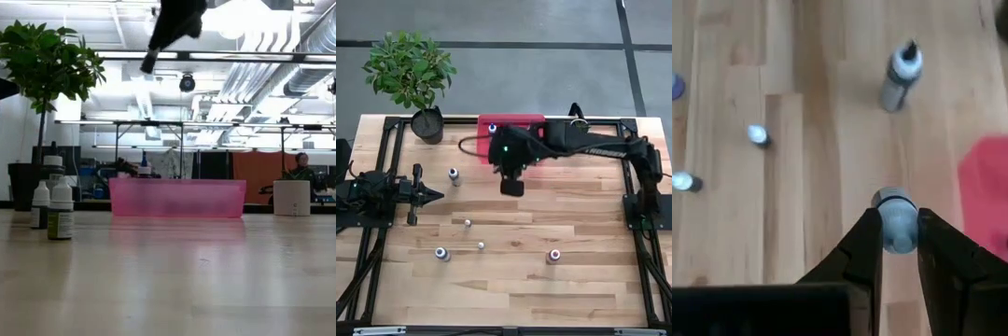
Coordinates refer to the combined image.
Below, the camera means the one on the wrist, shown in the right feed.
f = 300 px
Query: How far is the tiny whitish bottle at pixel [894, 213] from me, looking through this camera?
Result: approx. 103 mm
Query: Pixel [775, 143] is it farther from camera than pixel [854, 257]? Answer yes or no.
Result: yes
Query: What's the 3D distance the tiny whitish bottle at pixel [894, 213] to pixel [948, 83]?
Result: approx. 331 mm
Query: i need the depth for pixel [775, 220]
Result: approx. 346 mm
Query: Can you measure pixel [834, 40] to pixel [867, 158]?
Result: approx. 163 mm
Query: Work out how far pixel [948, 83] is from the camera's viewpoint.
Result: approx. 383 mm
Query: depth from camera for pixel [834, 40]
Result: approx. 396 mm
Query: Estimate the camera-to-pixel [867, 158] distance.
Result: approx. 361 mm
